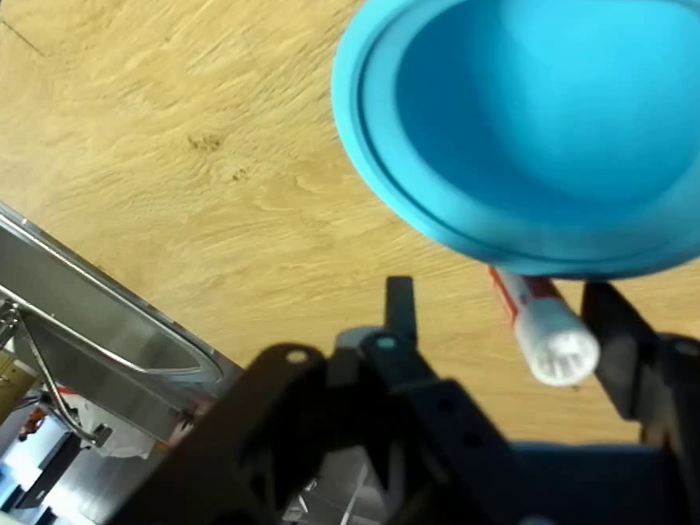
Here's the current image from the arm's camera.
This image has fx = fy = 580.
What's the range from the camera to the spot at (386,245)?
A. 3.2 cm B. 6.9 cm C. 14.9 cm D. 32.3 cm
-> D.
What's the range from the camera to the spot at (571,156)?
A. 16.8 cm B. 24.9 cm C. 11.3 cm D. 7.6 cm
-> A.
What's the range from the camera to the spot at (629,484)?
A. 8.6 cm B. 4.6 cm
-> A.
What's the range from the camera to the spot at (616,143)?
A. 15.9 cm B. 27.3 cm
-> A.
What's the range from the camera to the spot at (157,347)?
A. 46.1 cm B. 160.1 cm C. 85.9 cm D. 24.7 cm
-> C.
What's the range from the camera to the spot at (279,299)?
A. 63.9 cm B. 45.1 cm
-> B.
